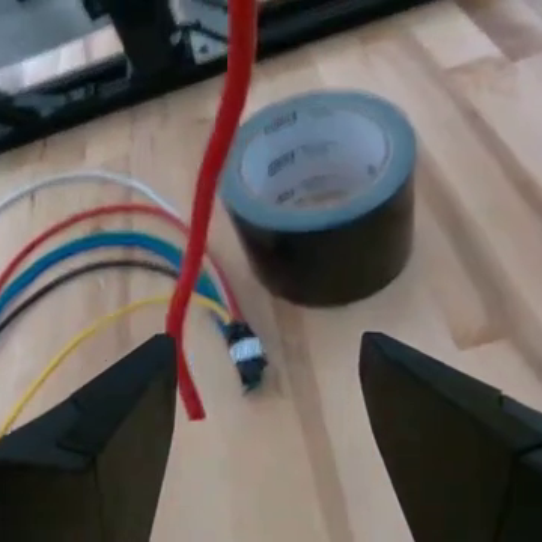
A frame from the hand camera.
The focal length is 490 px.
Report the depth value at the grey tape roll.
[A] 30.9 centimeters
[B] 55.2 centimeters
[C] 9.7 centimeters
[D] 17.3 centimeters
[A]
am I lined up on the grey tape roll to within 2 centimeters
[A] No
[B] Yes
[A]
